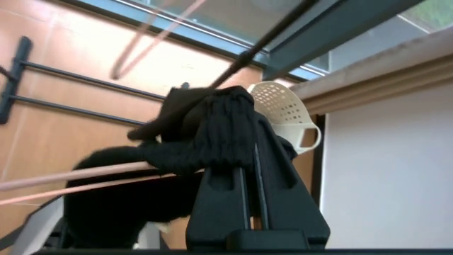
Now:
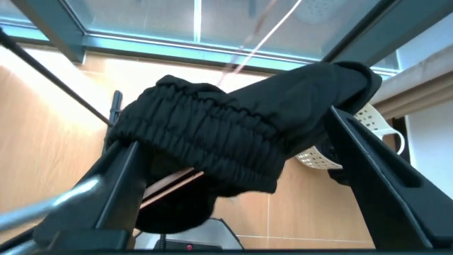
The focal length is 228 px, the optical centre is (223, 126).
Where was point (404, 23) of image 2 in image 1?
[338, 28]
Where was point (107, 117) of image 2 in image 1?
[7, 68]
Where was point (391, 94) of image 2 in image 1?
[318, 92]
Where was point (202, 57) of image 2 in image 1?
[140, 18]
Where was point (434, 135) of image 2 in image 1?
[344, 134]
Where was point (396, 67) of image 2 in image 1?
[327, 68]
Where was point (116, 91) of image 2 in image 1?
[24, 37]
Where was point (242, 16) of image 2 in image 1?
out of view
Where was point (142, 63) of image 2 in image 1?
[64, 10]
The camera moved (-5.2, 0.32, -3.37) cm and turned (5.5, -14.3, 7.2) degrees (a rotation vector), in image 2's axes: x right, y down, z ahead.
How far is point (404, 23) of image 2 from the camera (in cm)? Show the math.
Match in image 1: (338, 28)
Lens distortion: too large to triangulate
Estimated depth ≈ 87.9 cm
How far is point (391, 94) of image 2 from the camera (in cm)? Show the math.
Match in image 1: (318, 92)
Lens distortion: small
Without the rotation = (318, 92) rotated by (-5.5, 14.3, -7.2) degrees = (388, 94)
Disparity in x = 388 − 391 = -3 px, too small to triangulate
Estimated depth ≈ 110.7 cm
